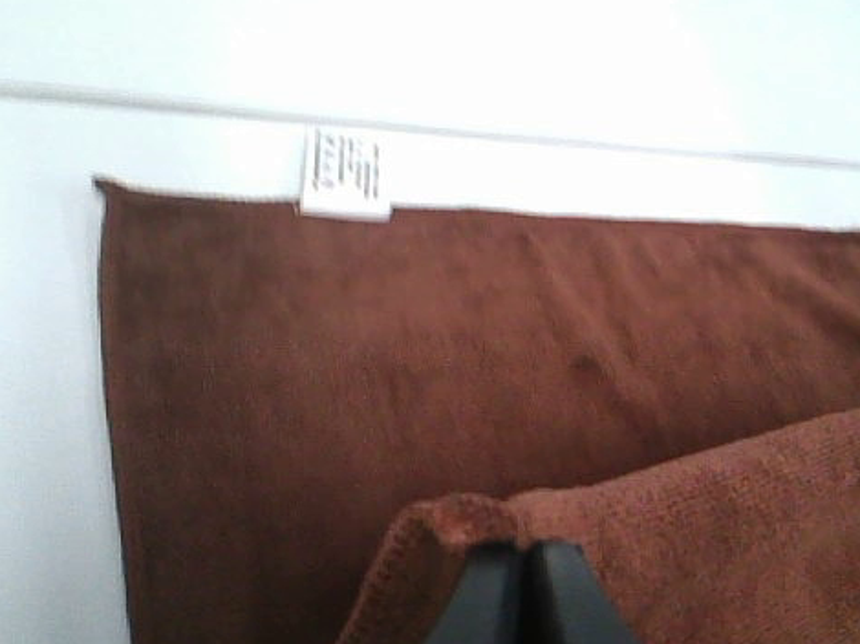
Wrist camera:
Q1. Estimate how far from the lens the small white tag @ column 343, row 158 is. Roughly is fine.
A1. About 28 cm

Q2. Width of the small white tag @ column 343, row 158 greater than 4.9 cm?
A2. No

